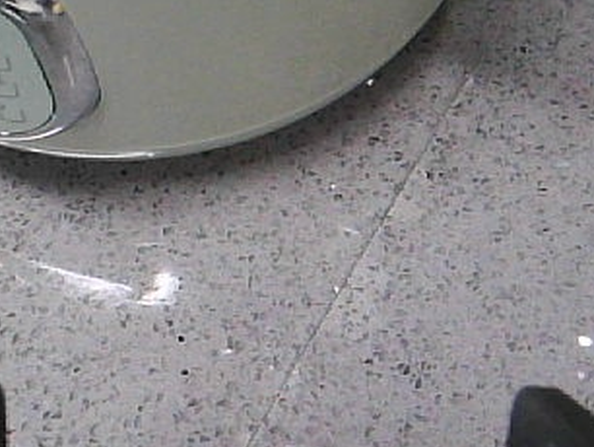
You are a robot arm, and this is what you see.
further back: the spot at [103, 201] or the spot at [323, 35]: The spot at [103, 201]
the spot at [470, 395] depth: 12 inches
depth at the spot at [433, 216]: 13 inches
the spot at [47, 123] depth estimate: 10 inches
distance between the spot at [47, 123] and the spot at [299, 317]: 4 inches
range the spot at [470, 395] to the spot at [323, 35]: 5 inches
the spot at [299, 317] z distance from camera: 12 inches
